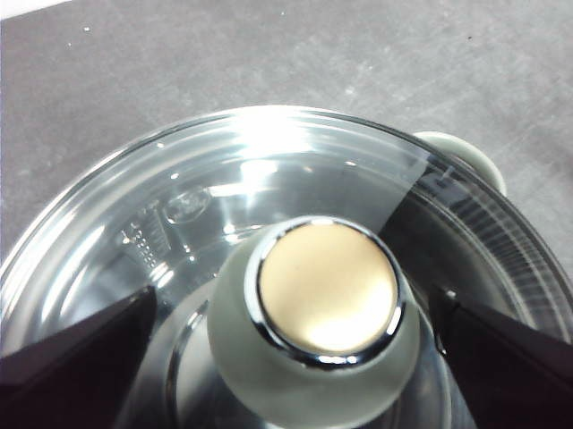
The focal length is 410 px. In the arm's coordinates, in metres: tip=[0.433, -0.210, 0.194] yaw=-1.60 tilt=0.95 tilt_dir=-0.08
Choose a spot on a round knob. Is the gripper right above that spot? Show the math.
Round knob: at (313, 323)
Spot straight below the gripper: (292, 297)
Offset right in the picture: about 0.005 m
Offset up in the picture: about -0.014 m
Picture right, in the arm's axes = (cos(yaw), sin(yaw)) = (cos(-1.60), sin(-1.60)) = (-0.029, -1.000)
Picture up, in the arm's axes = (-sin(yaw), cos(yaw)) = (1.000, -0.029)
Move = offset right * picture right + offset up * picture up = 0.005 * (-0.029, -1.000) + (-0.014) * (1.000, -0.029) = (-0.014, -0.005) m
New position = tip + move = (0.433, -0.210) + (-0.014, -0.005) = (0.419, -0.215) m
Length of the move = sqrt((-0.014)^2 + (-0.005)^2) = 0.015 m
Lined up (within 0.02 m)? 0.015 < 0.02, so yes
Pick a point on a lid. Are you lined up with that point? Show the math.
Lid: at (156, 216)
Spot straight below the gripper: (292, 297)
Offset right in the picture: about -0.065 m
Offset up in the picture: about 0.062 m
Picture right, in the arm's axes = (cos(yaw), sin(yaw)) = (cos(-1.60), sin(-1.60)) = (-0.029, -1.000)
Picture up, in the arm's axes = (-sin(yaw), cos(yaw)) = (1.000, -0.029)
Move = offset right * picture right + offset up * picture up = -0.065 * (-0.029, -1.000) + 0.062 * (1.000, -0.029) = (0.064, 0.063) m
New position = tip + move = (0.433, -0.210) + (0.064, 0.063) = (0.497, -0.147) m
Length of the move = sqrt(0.064^2 + 0.063^2) = 0.090 m
Lined up (within 0.02 m)? 0.090 >= 0.02, so no
